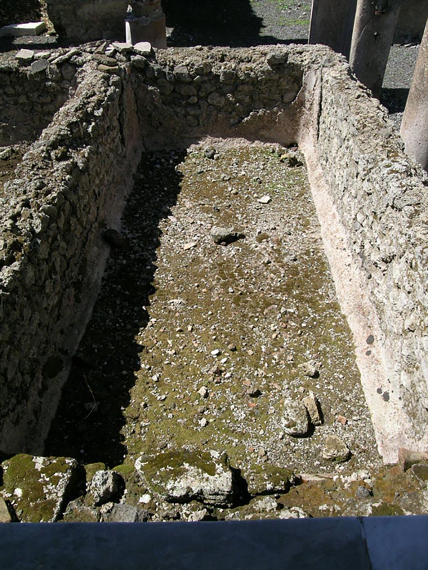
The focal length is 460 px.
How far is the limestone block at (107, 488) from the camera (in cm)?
118.0
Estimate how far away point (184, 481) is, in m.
1.13
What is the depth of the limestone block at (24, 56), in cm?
390.0
